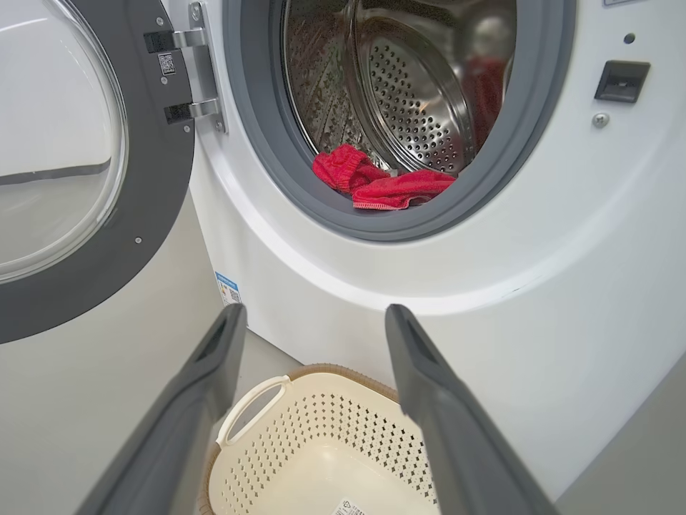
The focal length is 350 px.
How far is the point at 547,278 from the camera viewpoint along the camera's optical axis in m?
0.270

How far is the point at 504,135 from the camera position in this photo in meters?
0.254

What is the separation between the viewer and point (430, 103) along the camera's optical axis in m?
0.603

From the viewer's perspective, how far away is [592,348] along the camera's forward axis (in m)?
0.271

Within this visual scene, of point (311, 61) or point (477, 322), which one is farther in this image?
point (311, 61)

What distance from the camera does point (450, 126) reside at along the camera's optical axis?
0.604 m

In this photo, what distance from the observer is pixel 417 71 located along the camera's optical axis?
0.587m

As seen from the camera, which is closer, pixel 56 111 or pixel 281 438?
pixel 56 111

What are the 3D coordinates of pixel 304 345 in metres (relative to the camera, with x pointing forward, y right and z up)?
(0.536, -0.062, -0.137)

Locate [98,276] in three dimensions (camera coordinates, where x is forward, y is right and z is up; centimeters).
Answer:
(38.6, -29.6, -2.3)

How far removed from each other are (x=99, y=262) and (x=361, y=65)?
0.512 metres

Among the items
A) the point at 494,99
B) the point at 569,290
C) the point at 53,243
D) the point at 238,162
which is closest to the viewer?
the point at 569,290

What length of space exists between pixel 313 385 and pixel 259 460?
0.105 meters

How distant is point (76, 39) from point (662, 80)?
44.5cm

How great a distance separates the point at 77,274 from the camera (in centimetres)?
36.8

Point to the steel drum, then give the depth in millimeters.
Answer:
(419, 107), 610 millimeters

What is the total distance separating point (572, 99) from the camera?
22.5 cm

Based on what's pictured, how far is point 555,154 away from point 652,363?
0.155m
